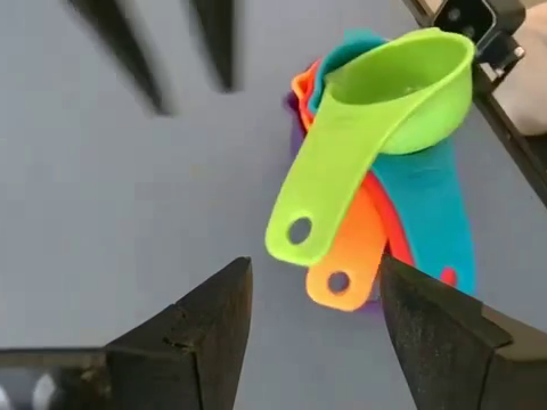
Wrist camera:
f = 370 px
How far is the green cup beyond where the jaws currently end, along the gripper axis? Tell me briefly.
Still 98 millimeters.
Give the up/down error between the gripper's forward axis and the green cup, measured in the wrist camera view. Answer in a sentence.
Shift 56 millimeters up to line up.
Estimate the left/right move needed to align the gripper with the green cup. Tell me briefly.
Just about 41 millimeters to the right.
